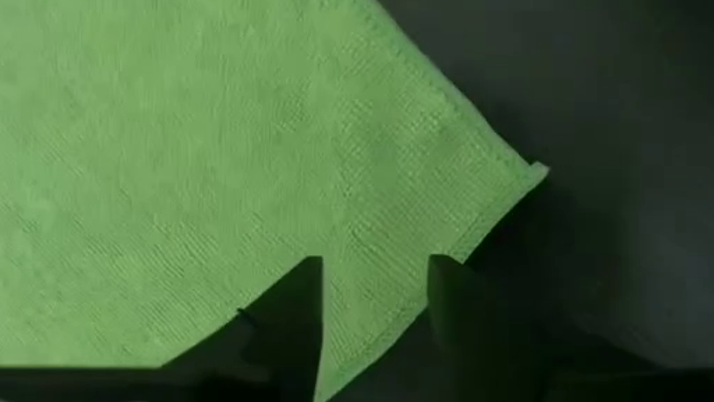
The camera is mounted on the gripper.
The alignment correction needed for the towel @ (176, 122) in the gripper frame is six centimetres left and two centimetres up.
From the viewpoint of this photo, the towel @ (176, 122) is sixteen centimetres away.
